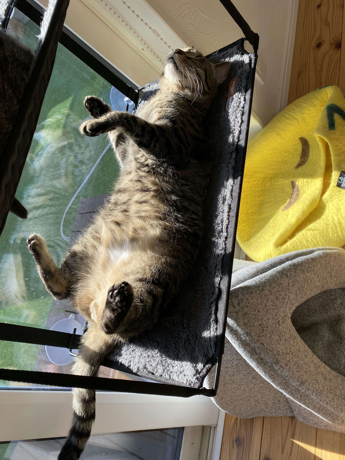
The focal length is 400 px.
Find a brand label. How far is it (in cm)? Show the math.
Position in the image: (231, 93)
Edges: (227, 110), (235, 77)
Size in pixels = √((235 − 227)² + (110 − 77)²) = 34 px
Real size ≈ 5.6 cm
Depth = focal length × real size / size in pixels = 400 × 5.6 / 34 = 65.9 cm
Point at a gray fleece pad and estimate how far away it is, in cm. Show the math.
Position in the image: (202, 291)
Edges: (169, 382), (240, 40)
Size in pixels = √((240 − 169)² + (382 − 40)²) = 349 px
Real size ≈ 49.3 cm
Depth = focal length × real size / size in pixels = 400 × 49.3 / 349 = 56.5 cm
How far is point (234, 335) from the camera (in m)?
0.54
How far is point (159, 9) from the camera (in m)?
0.70
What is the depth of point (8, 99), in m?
0.45
